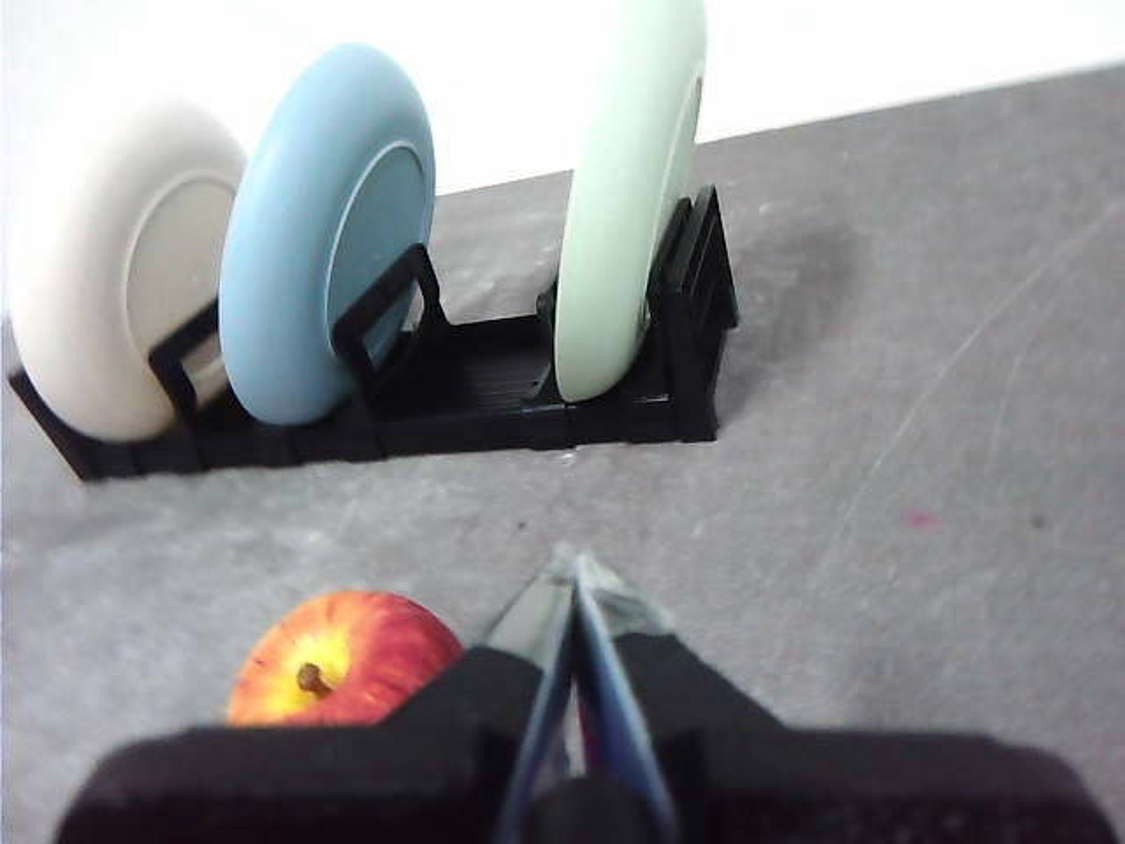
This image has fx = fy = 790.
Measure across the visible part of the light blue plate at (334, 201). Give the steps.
Actual size ~ 18.2 cm
Edges: (239, 398), (403, 73)
Apparent size = sqrt((403 - 239)**2 + (398 - 73)**2) = 364 px
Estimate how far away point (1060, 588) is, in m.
0.250
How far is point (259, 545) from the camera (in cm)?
39.4
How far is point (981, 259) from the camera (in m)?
0.428
